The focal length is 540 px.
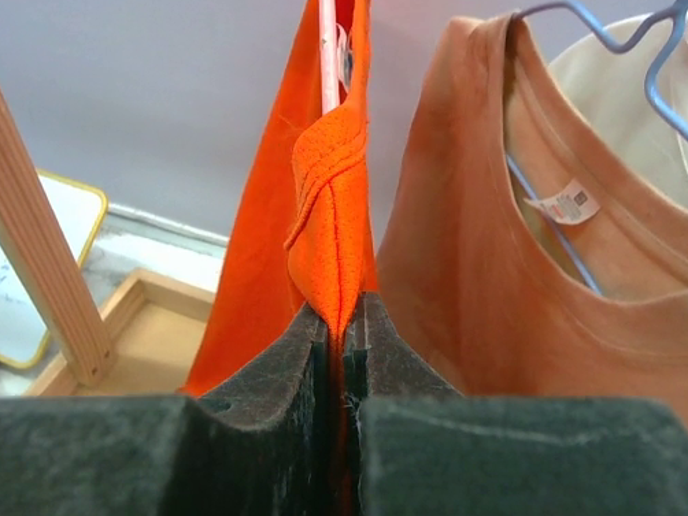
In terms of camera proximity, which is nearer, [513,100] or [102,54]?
[513,100]

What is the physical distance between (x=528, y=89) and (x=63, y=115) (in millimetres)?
645

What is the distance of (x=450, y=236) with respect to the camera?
464mm

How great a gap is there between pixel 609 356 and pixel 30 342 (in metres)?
0.587

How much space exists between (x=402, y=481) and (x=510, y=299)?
1.185ft

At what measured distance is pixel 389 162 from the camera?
1.996ft

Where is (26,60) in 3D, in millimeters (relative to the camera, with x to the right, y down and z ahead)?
(-395, -246, 673)

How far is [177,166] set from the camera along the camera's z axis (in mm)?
719

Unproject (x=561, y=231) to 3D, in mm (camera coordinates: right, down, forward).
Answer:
(115, -14, 280)

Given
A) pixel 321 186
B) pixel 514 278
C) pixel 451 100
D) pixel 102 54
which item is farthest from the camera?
pixel 102 54

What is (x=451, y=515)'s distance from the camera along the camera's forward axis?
3.0 centimetres

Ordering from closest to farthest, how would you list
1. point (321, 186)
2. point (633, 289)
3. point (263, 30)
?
1. point (321, 186)
2. point (633, 289)
3. point (263, 30)

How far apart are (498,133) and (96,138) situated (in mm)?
594

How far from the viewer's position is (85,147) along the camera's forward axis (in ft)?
2.458

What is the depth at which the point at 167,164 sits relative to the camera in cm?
72.3

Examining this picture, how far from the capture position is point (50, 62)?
66.1 centimetres

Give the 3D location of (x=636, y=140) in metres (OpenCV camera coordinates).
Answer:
(0.164, -0.066, 0.291)

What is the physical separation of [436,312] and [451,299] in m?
0.037

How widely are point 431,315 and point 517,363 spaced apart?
149 mm

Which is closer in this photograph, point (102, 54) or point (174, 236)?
point (102, 54)

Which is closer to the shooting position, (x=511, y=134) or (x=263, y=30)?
(x=511, y=134)

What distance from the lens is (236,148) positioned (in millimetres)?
665

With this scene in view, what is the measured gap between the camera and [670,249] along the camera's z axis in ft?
0.683
